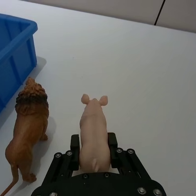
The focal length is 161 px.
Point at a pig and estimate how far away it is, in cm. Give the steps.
Position in the image: (93, 127)
Edges: (80, 133), (107, 133)
Span in the image = 107 - 80 = 27 px
Real span: about 2.6 cm
Depth = focal length * real span / span in the image = 161 * 2.6 / 27 = 15.5 cm
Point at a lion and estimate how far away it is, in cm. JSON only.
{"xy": [30, 123], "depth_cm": 15.5}
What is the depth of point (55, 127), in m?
0.211
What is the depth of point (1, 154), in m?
0.181
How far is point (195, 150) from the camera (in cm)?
20.4
